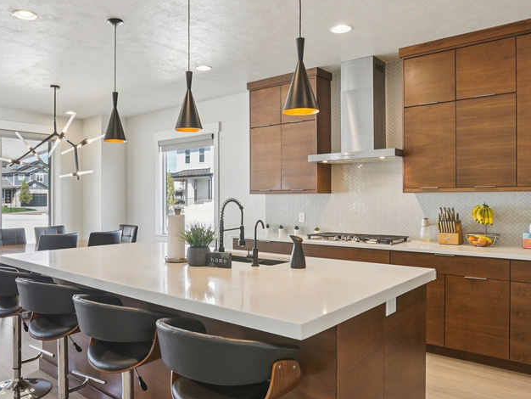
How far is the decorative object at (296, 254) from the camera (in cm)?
267.6
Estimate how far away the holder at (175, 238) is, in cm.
294.4
